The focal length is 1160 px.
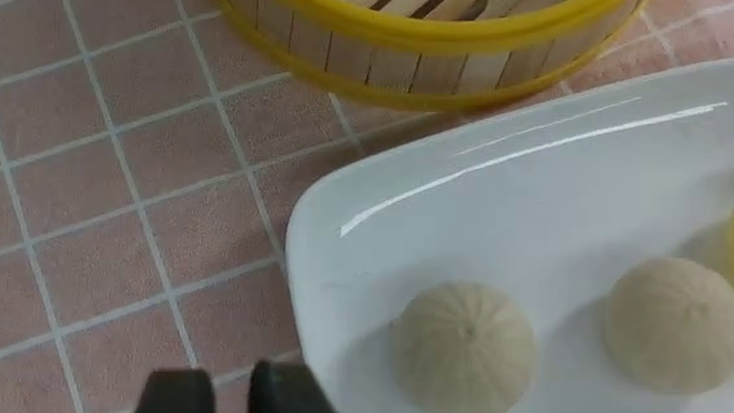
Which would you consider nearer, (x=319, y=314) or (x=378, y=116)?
(x=319, y=314)

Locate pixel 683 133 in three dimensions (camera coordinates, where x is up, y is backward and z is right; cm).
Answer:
(3.1, -51.3, 13.0)

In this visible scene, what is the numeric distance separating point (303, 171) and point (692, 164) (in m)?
0.160

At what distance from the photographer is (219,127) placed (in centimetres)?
49.9

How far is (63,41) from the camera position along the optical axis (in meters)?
0.505

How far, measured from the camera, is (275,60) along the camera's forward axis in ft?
1.676

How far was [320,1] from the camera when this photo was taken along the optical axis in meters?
0.453

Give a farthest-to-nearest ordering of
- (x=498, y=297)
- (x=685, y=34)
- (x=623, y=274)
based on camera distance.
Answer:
1. (x=685, y=34)
2. (x=623, y=274)
3. (x=498, y=297)

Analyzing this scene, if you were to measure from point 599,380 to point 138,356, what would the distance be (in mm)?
179

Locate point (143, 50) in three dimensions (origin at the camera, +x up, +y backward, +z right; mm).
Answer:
(69, -507, -98)

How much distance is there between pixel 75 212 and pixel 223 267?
6.7 centimetres

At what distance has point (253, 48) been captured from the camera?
514 mm

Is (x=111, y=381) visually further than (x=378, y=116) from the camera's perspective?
No

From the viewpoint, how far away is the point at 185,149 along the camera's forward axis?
0.494 metres

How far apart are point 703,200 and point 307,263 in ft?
0.550

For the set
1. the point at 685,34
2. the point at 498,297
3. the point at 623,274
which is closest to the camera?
the point at 498,297

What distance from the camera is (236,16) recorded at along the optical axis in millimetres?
506

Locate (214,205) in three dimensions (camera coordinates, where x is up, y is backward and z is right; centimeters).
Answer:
(0.0, -48.6, -6.3)

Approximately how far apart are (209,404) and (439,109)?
41.5 centimetres

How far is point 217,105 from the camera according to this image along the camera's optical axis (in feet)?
1.649

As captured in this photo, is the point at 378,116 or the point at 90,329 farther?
the point at 378,116

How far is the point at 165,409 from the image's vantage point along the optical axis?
0.101 metres
